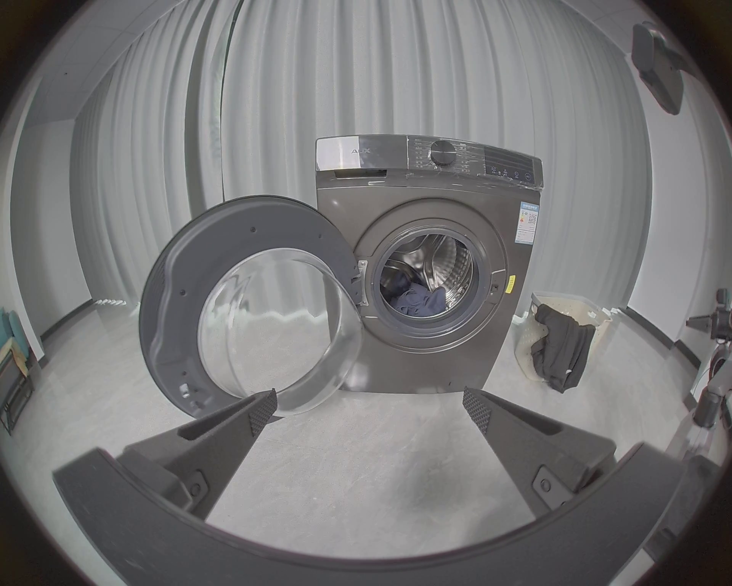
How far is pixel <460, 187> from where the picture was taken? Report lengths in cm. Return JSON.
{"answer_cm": 41.0}
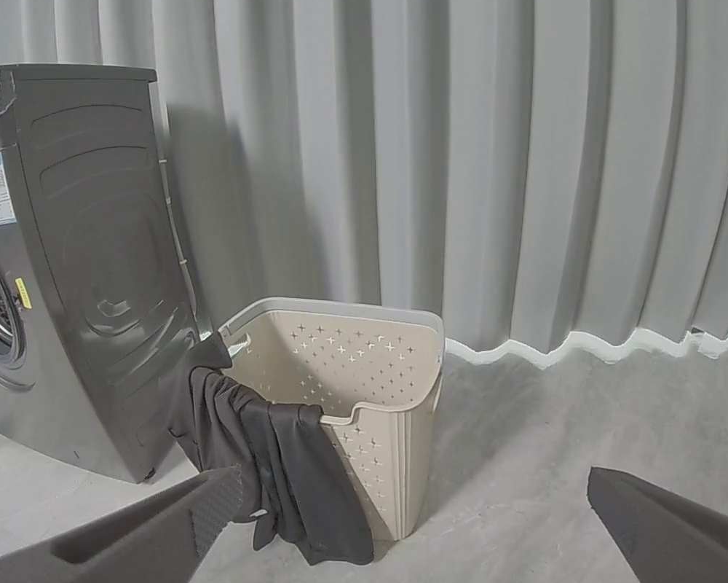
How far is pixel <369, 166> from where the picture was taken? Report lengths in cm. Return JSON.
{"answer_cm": 95.6}
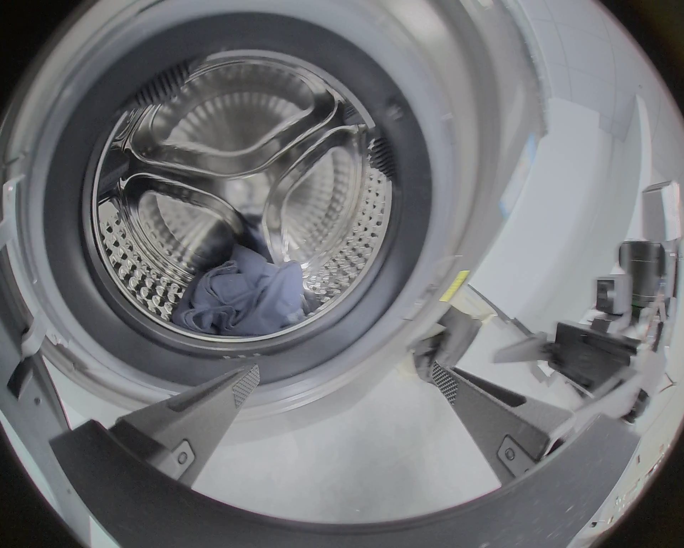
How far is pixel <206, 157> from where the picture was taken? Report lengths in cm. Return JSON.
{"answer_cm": 24.5}
